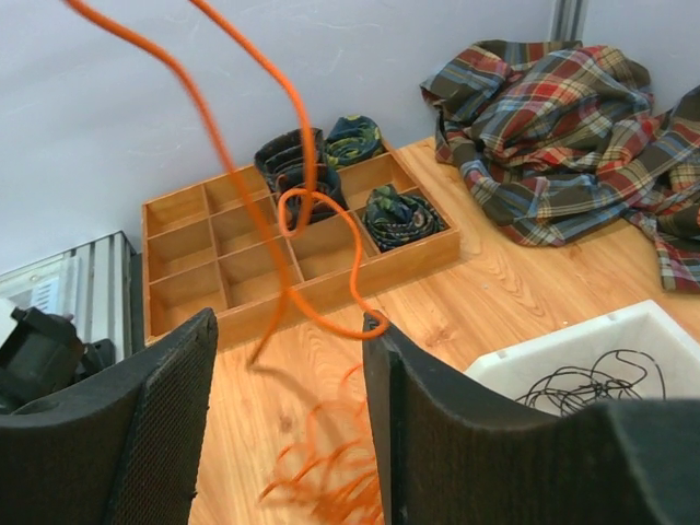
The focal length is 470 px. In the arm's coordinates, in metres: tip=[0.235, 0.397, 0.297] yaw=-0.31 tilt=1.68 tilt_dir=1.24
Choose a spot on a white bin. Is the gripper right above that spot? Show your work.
White bin: at (640, 328)
Where the gripper would land: below the image
Error right in the image: about 0.223 m
Error up in the image: about 0.129 m
Image right, in the arm's axes = (cos(yaw), sin(yaw)) = (cos(-0.31), sin(-0.31)) = (0.952, -0.305)
Image up, in the arm's axes = (-sin(yaw), cos(yaw)) = (0.305, 0.952)
Move = error right * image right + error up * image up = 0.223 * (0.952, -0.305) + 0.129 * (0.305, 0.952) = (0.252, 0.055) m
New position = tip + move = (0.235, 0.397) + (0.252, 0.055) = (0.487, 0.452) m
Distance to move = sqrt(0.252^2 + 0.055^2) = 0.258 m
Lined up (within 0.02 m)? 0.258 >= 0.02, so no
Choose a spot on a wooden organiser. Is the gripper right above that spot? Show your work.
Wooden organiser: at (209, 267)
Where the gripper would land: below the image
Error right in the image: about -0.159 m
Error up in the image: about 0.293 m
Image right, in the arm's axes = (cos(yaw), sin(yaw)) = (cos(-0.31), sin(-0.31)) = (0.952, -0.305)
Image up, in the arm's axes = (-sin(yaw), cos(yaw)) = (0.305, 0.952)
Move = error right * image right + error up * image up = -0.159 * (0.952, -0.305) + 0.293 * (0.305, 0.952) = (-0.062, 0.327) m
New position = tip + move = (0.235, 0.397) + (-0.062, 0.327) = (0.173, 0.724) m
Distance to move = sqrt((-0.062)^2 + 0.327^2) = 0.333 m
Lined up (within 0.02 m)? 0.333 >= 0.02, so no
